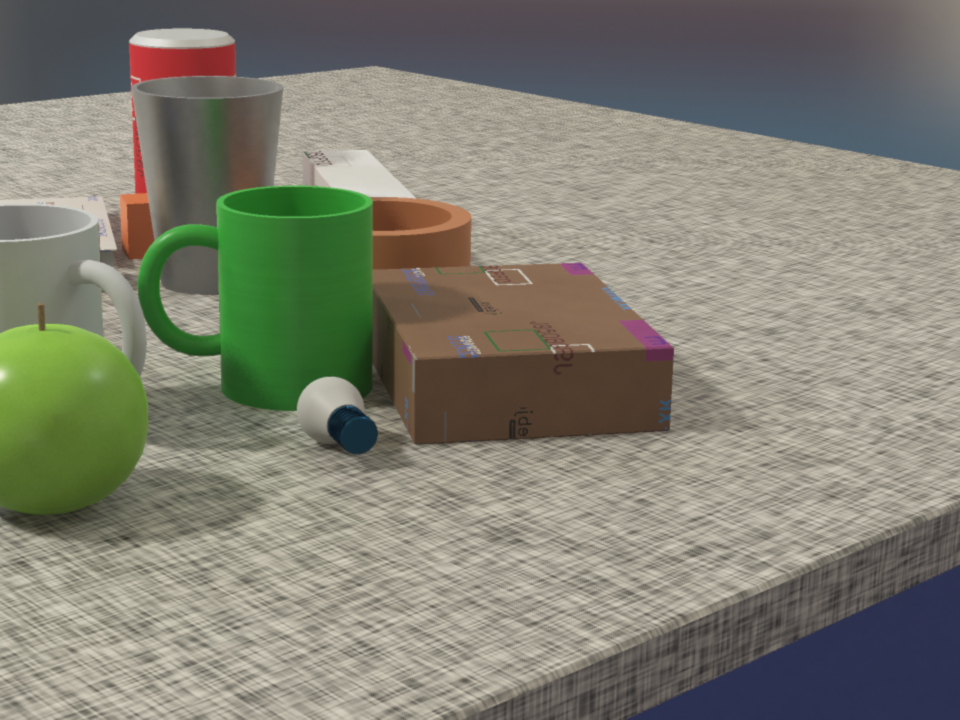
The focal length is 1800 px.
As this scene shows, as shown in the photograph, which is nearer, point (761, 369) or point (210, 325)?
point (761, 369)

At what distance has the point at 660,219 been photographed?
120.9 centimetres

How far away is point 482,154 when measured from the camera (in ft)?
4.668

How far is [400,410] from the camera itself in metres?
0.806

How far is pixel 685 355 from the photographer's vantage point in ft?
2.980

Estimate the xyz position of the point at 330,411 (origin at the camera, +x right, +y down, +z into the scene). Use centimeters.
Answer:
(-6.3, 2.2, 75.2)

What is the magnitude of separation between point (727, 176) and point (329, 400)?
2.190 ft

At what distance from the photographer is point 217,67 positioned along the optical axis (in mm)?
1123

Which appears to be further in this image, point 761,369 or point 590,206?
point 590,206

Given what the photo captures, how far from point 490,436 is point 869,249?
443 mm

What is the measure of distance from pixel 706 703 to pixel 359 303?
5.233 feet

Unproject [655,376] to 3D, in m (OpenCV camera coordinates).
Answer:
(0.077, 0.007, 0.787)

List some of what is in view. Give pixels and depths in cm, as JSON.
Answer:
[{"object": "mug", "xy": [278, 291], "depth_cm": 79.8}, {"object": "bulb", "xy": [336, 415], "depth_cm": 74.9}]

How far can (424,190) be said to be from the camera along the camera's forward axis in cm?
128.6

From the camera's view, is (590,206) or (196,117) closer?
(196,117)

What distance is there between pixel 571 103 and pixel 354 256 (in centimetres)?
90.1

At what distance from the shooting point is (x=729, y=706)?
229.7cm

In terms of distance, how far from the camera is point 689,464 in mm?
757
